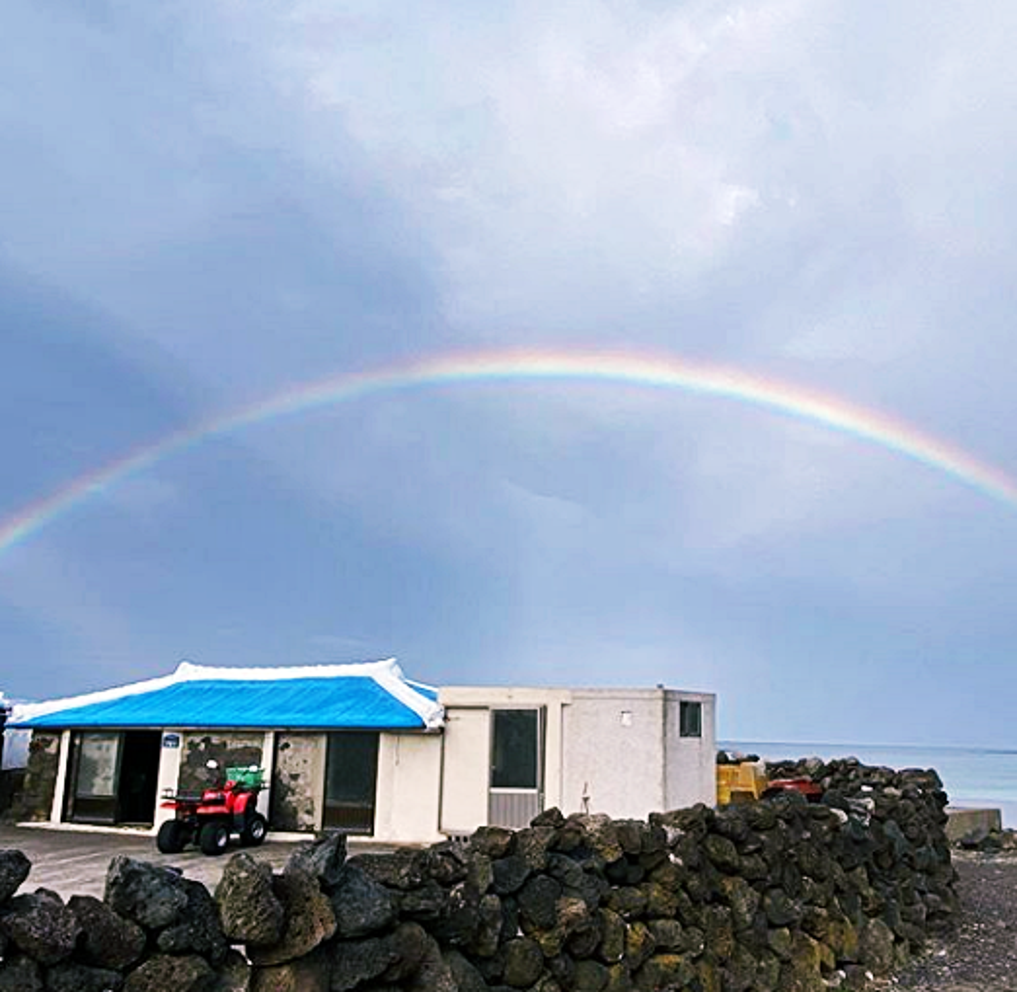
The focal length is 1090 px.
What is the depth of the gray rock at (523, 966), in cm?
719.5
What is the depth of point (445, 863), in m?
6.86
